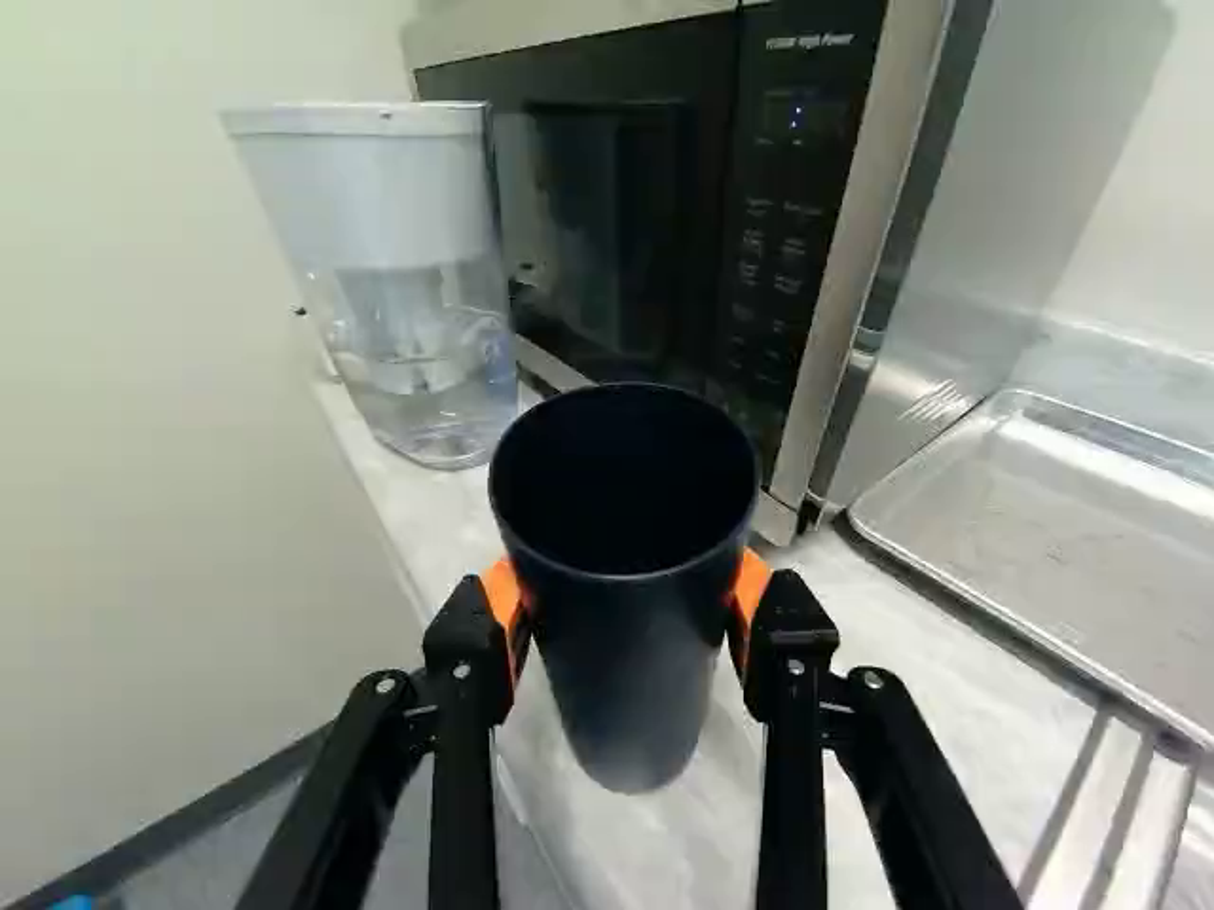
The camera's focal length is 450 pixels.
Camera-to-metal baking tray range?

34.3 centimeters

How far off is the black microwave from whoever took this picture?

22.6 centimeters

